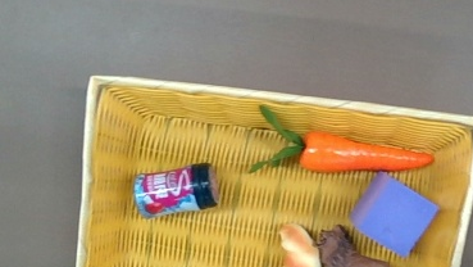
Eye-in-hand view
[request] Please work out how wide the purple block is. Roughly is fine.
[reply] 71 millimeters.
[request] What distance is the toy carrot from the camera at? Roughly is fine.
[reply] 511 millimeters.
